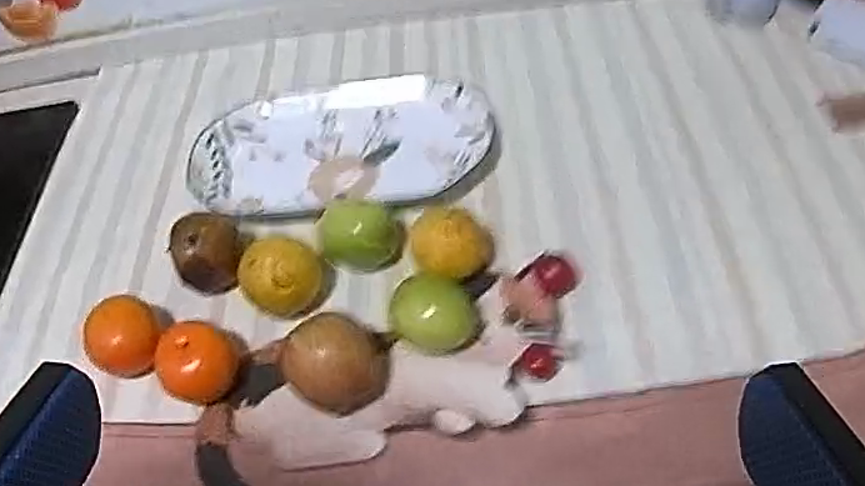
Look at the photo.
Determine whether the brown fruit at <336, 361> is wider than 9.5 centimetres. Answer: no
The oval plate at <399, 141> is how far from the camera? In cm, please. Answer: 70.6 centimetres
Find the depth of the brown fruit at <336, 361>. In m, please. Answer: 0.494 metres
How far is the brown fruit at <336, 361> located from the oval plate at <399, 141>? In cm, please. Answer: 26.0 centimetres
